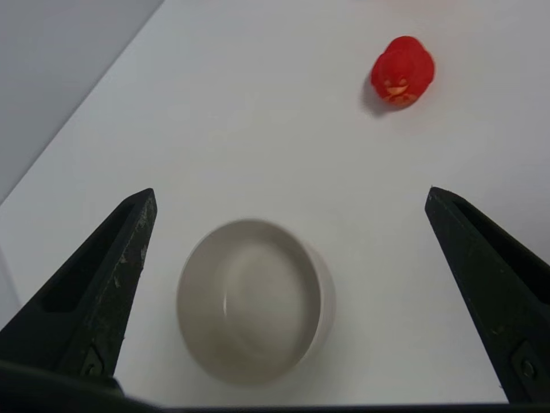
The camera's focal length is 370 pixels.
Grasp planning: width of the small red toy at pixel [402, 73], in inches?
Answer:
1.6
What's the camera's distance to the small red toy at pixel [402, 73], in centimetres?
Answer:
25.8
